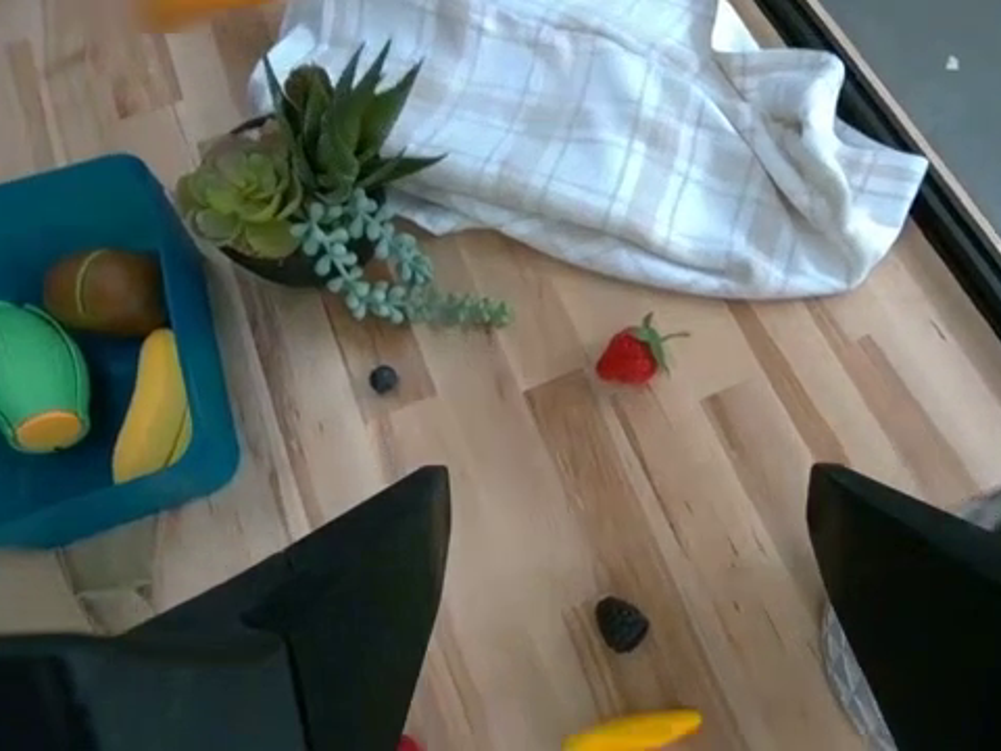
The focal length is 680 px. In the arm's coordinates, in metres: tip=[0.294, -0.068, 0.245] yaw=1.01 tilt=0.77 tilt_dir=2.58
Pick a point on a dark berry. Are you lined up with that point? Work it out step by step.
Dark berry: pixel (620, 622)
Going straight down, the gripper lands at: (599, 613)
Gap right in the image: about 0.010 m
Gap up in the image: about -0.005 m
Image right, in the arm's axes = (cos(yaw), sin(yaw)) = (cos(1.01), sin(1.01)) = (0.532, 0.847)
Image up, in the arm's axes = (-sin(yaw), cos(yaw)) = (-0.847, 0.532)
Move = gap right * image right + gap up * image up = 0.010 * (0.532, 0.847) + (-0.005) * (-0.847, 0.532) = (0.010, 0.006) m
New position = tip + move = (0.294, -0.068) + (0.010, 0.006) = (0.304, -0.062) m
Distance to move = sqrt(0.010^2 + 0.006^2) = 0.012 m
Lined up (within 0.02 m)? 0.012 < 0.02, so yes
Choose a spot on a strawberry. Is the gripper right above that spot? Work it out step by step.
Strawberry: pixel (626, 355)
Going straight down, the gripper lands at: (599, 613)
Gap right in the image: about 0.016 m
Gap up in the image: about 0.133 m
Image right, in the arm's axes = (cos(yaw), sin(yaw)) = (cos(1.01), sin(1.01)) = (0.532, 0.847)
Image up, in the arm's axes = (-sin(yaw), cos(yaw)) = (-0.847, 0.532)
Move = gap right * image right + gap up * image up = 0.016 * (0.532, 0.847) + 0.133 * (-0.847, 0.532) = (-0.104, 0.084) m
New position = tip + move = (0.294, -0.068) + (-0.104, 0.084) = (0.190, 0.016) m
Distance to move = sqrt((-0.104)^2 + 0.084^2) = 0.134 m
Lined up (within 0.02 m)? 0.134 >= 0.02, so no
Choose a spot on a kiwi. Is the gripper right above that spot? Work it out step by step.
Kiwi: pixel (103, 288)
Going straight down, the gripper lands at: (599, 613)
Gap right in the image: about -0.259 m
Gap up in the image: about 0.155 m
Image right, in the arm's axes = (cos(yaw), sin(yaw)) = (cos(1.01), sin(1.01)) = (0.532, 0.847)
Image up, in the arm's axes = (-sin(yaw), cos(yaw)) = (-0.847, 0.532)
Move = gap right * image right + gap up * image up = -0.259 * (0.532, 0.847) + 0.155 * (-0.847, 0.532) = (-0.269, -0.137) m
New position = tip + move = (0.294, -0.068) + (-0.269, -0.137) = (0.025, -0.205) m
Distance to move = sqrt((-0.269)^2 + (-0.137)^2) = 0.302 m
Lined up (within 0.02 m)? 0.302 >= 0.02, so no
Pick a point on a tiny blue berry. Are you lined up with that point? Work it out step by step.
Tiny blue berry: pixel (380, 380)
Going straight down, the gripper lands at: (599, 613)
Gap right in the image: about -0.121 m
Gap up in the image: about 0.121 m
Image right, in the arm's axes = (cos(yaw), sin(yaw)) = (cos(1.01), sin(1.01)) = (0.532, 0.847)
Image up, in the arm's axes = (-sin(yaw), cos(yaw)) = (-0.847, 0.532)
Move = gap right * image right + gap up * image up = -0.121 * (0.532, 0.847) + 0.121 * (-0.847, 0.532) = (-0.167, -0.038) m
New position = tip + move = (0.294, -0.068) + (-0.167, -0.038) = (0.127, -0.106) m
Distance to move = sqrt((-0.167)^2 + (-0.038)^2) = 0.171 m
Lined up (within 0.02 m)? 0.171 >= 0.02, so no
